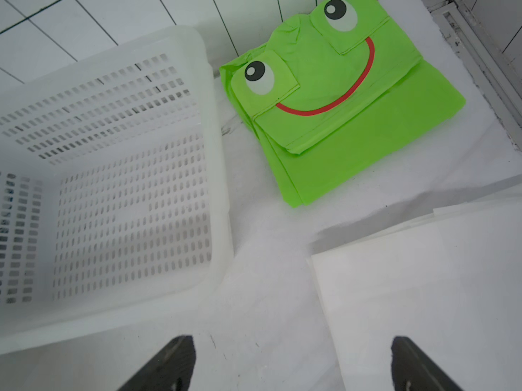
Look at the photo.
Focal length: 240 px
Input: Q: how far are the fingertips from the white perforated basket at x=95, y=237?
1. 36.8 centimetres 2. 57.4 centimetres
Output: 1
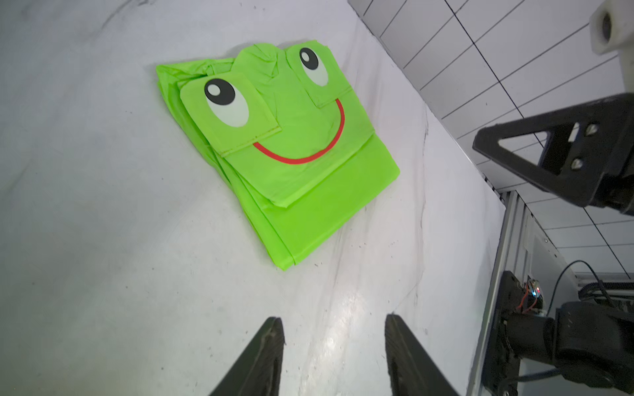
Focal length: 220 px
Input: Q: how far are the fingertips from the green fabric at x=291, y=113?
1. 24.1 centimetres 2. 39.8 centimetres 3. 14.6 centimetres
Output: 1
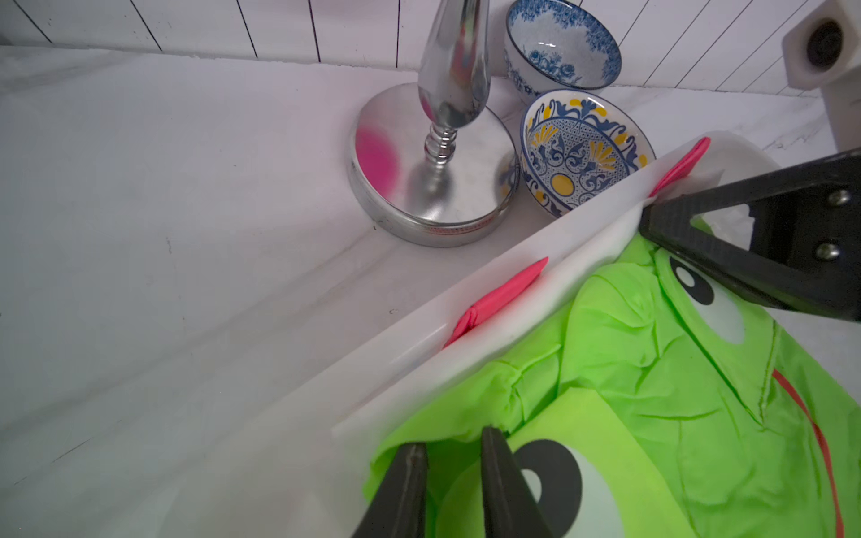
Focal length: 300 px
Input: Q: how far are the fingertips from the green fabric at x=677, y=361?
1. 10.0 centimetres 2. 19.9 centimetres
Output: 1
